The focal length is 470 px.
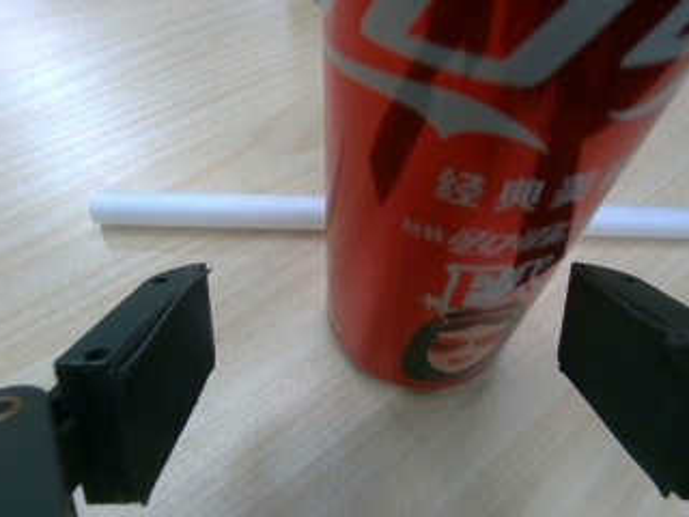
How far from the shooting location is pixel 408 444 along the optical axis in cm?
12.7

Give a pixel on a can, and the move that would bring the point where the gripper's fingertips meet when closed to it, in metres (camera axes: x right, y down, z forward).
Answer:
[457, 182], offset (0.005, -0.019, -0.044)

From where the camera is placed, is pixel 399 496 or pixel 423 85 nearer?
pixel 423 85

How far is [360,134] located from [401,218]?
16 mm

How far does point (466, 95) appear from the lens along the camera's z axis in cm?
5.8

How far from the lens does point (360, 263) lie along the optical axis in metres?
0.099

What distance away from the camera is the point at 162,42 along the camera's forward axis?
9.62 inches

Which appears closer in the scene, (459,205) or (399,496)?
(459,205)

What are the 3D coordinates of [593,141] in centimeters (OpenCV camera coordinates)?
(3.4, -1.6, 6.2)

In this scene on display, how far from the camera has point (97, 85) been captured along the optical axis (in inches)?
8.70

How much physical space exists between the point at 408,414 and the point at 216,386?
0.182ft

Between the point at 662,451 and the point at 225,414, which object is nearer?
the point at 662,451

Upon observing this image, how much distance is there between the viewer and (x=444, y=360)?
4.56 inches

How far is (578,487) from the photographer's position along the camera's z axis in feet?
0.396

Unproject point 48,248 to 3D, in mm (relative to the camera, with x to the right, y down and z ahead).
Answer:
(-103, -3, 163)

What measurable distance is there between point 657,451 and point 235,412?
100 millimetres

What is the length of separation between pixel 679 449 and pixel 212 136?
0.617ft

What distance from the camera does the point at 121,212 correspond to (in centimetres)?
16.6
